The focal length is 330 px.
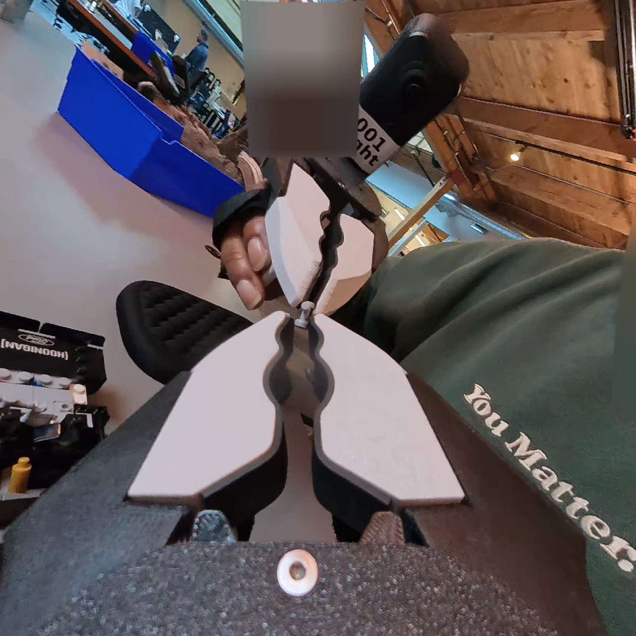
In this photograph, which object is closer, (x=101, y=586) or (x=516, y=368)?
(x=101, y=586)

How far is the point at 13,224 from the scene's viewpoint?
0.862 feet

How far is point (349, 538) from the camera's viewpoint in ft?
0.858

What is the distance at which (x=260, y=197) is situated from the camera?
19.3 cm

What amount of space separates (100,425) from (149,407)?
106mm

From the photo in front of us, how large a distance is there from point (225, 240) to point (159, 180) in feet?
1.477

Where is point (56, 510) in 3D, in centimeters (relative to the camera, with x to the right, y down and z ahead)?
(-4.7, 3.5, 5.5)

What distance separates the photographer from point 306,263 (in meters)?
0.148

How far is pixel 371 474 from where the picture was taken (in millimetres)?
66

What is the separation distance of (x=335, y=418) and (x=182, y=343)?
0.224m

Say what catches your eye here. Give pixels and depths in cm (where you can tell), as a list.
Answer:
- small light-grey pin [303,314]
- blue bin [107,124]: 53.0 cm

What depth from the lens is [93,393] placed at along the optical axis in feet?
0.650

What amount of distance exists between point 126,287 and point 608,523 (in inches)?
14.67

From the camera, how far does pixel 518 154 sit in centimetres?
506.9

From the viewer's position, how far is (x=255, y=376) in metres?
0.091

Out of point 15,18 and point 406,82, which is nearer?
point 406,82

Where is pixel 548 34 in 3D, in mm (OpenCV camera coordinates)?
(1986, -2434, 3189)

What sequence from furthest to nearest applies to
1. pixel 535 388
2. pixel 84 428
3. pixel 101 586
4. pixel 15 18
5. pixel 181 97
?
pixel 181 97, pixel 15 18, pixel 535 388, pixel 84 428, pixel 101 586
